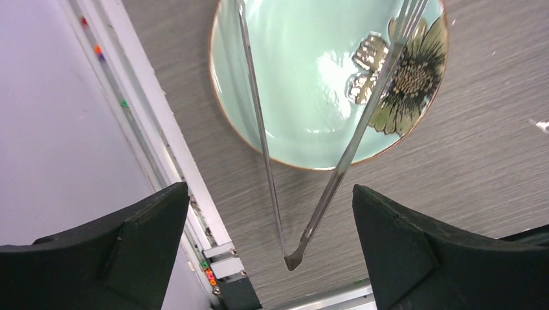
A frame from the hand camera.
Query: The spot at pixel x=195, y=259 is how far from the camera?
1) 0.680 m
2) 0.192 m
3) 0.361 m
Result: 3)
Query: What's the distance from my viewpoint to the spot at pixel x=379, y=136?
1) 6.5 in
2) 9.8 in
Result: 2)
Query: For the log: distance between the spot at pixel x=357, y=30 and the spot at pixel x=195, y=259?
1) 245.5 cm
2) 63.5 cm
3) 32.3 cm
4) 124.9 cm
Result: 3)
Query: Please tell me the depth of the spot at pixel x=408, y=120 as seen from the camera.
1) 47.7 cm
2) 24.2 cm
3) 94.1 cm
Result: 2)
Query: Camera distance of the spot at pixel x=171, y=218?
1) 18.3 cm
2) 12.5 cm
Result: 2)
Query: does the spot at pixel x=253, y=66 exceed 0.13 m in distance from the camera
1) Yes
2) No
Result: 1)
